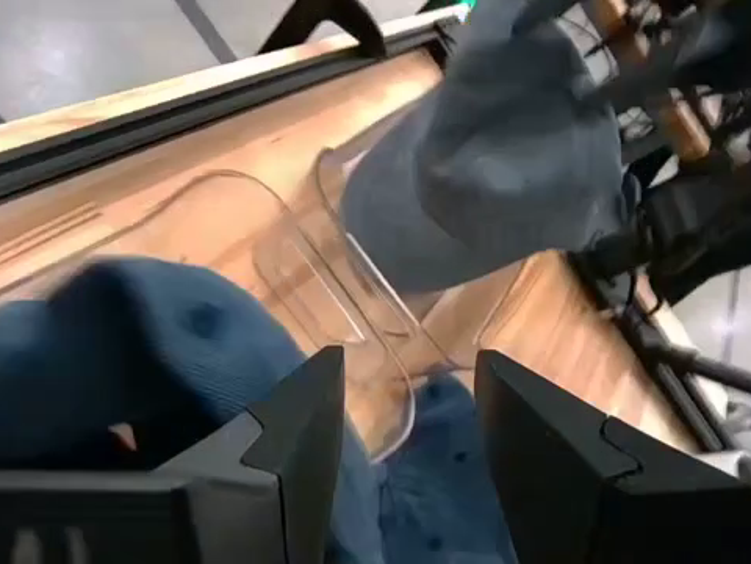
The lateral correction needed for the grey hat near (484,187) is to the right.
The z-distance from the camera to the grey hat near (484,187) is 0.356 meters.
